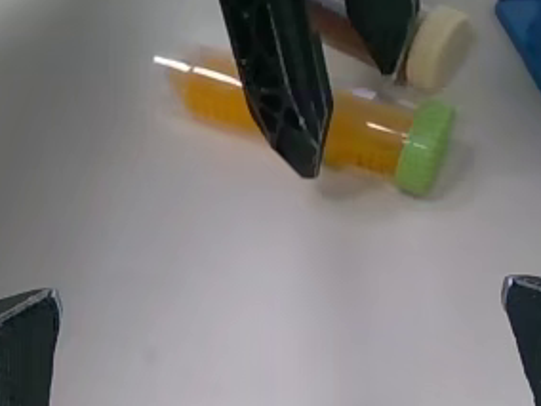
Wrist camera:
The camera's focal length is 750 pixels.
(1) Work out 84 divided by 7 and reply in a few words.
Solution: It is 12.
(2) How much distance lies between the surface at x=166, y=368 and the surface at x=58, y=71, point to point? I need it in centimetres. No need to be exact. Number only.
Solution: 16
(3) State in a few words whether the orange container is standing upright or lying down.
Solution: Lying on its side
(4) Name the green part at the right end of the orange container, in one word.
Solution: Cap
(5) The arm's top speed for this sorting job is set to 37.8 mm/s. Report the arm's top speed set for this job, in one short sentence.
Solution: The arm's top speed is set to 37.8 mm/s.
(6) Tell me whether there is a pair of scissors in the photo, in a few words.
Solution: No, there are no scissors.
